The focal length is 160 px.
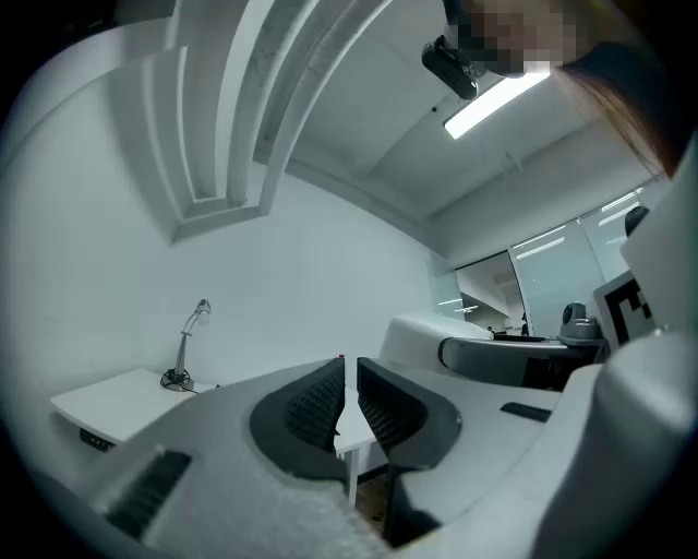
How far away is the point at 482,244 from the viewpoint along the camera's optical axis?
96.78 inches

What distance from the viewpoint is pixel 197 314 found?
48.9cm

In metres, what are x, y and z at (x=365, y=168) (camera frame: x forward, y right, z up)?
(2.085, 0.226, 1.573)

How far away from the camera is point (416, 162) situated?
2087 millimetres

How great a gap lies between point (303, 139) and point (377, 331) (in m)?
2.37

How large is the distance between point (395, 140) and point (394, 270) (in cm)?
165.2

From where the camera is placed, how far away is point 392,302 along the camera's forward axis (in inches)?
59.78

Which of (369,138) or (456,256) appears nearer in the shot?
(369,138)

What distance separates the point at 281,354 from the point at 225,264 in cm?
63.3

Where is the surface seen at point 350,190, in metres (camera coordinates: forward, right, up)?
(1.942, 0.008, 1.124)

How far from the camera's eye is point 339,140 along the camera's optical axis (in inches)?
67.63

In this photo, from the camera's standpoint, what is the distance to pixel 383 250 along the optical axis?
168.4 centimetres

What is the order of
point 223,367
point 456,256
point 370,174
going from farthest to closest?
point 456,256
point 370,174
point 223,367

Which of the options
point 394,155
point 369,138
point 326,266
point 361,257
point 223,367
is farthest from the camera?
point 394,155

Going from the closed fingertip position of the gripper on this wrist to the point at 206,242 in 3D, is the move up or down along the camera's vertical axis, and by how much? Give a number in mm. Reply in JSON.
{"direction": "up", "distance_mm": 274}

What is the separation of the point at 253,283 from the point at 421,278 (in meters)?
1.79

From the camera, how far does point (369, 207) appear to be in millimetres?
2040

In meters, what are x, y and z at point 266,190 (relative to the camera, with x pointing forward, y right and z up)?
(0.899, -0.524, 0.557)

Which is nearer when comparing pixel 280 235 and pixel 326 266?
pixel 280 235

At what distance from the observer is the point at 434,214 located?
314.6 centimetres

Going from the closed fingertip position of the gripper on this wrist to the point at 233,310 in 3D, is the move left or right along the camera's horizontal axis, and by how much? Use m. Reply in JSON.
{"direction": "left", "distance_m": 0.661}

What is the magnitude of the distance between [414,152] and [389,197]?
772 mm

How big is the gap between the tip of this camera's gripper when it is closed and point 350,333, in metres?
1.12

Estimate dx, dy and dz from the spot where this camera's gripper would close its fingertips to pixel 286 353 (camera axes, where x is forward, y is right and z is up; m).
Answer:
(0.786, -0.387, -0.390)

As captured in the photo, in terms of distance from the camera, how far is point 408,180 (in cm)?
242.8

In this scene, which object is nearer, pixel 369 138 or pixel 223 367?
pixel 223 367

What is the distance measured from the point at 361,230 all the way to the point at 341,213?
257mm
